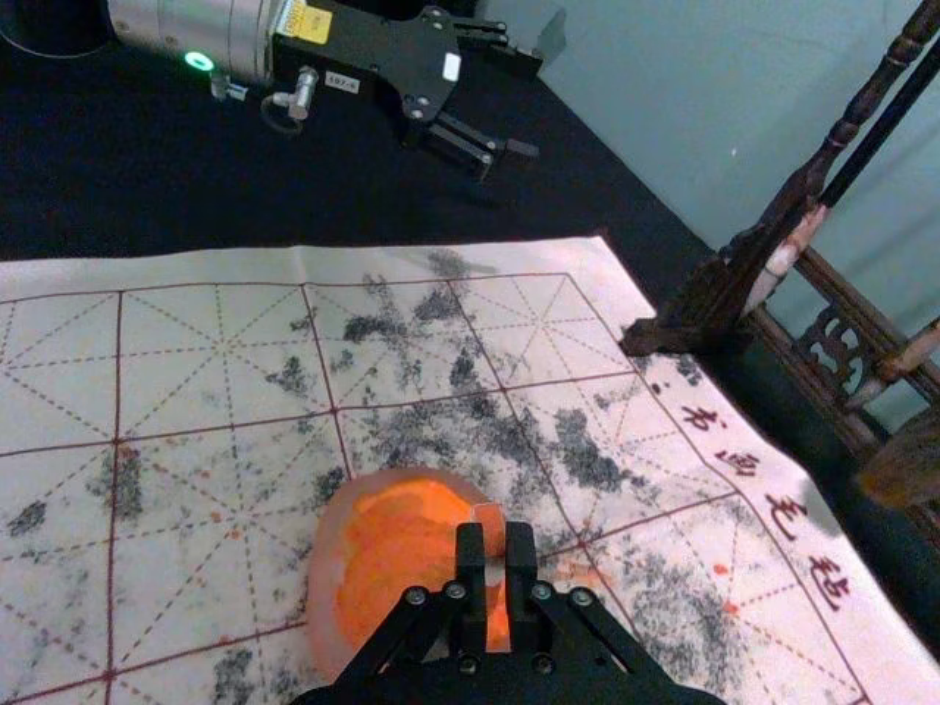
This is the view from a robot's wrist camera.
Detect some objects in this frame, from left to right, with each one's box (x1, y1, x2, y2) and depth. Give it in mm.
- white calligraphy mat: [0, 238, 940, 705]; 269 mm
- orange paint dish: [307, 467, 504, 682]; 243 mm
- calligraphy brush: [846, 317, 940, 411]; 252 mm
- calligraphy brush: [856, 408, 940, 510]; 245 mm

